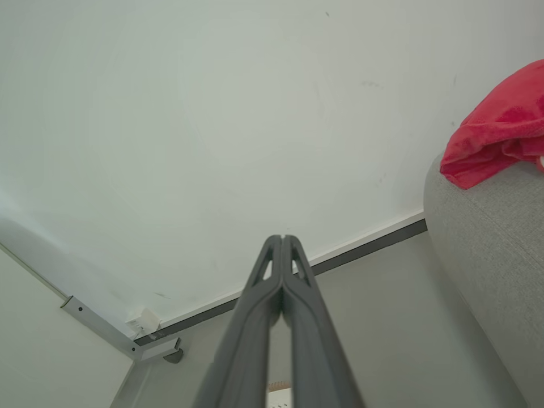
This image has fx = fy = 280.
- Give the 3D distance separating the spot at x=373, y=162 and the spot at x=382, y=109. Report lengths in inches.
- about 4.9 in
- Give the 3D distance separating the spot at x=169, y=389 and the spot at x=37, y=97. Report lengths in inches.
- about 35.0 in
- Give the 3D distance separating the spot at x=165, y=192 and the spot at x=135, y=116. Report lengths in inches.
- about 8.1 in
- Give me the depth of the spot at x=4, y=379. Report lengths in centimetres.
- about 62.4 cm
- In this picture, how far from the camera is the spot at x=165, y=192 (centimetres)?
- about 78.6 cm
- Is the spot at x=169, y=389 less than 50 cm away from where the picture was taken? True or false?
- false
